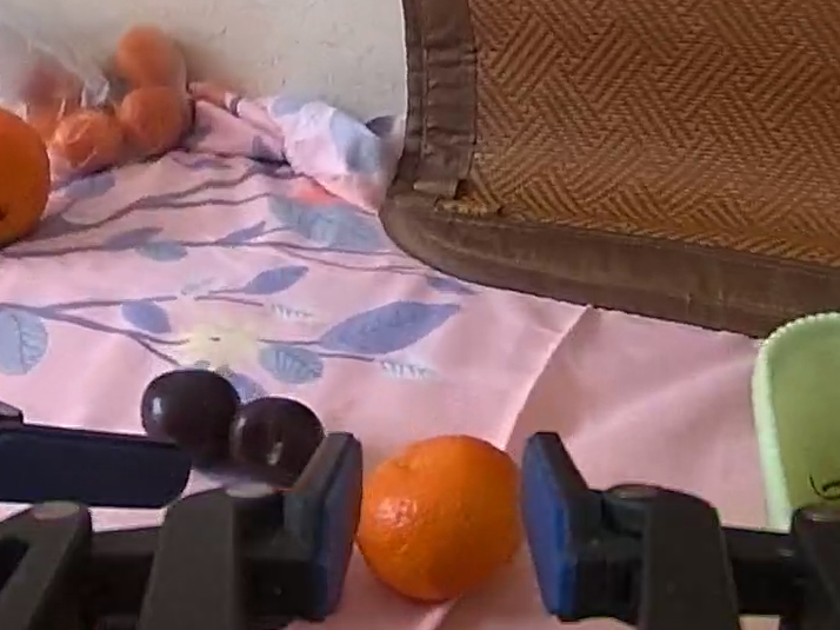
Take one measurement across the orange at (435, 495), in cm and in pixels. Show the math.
Real size ~ 3.8 cm
Endpoints: (431, 438), (444, 599)
Size in pixels = sqrt((444 - 431)**2 + (599 - 438)**2) = 162 px
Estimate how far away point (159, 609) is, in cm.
6.9
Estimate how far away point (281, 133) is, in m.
0.445
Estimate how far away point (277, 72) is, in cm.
47.3
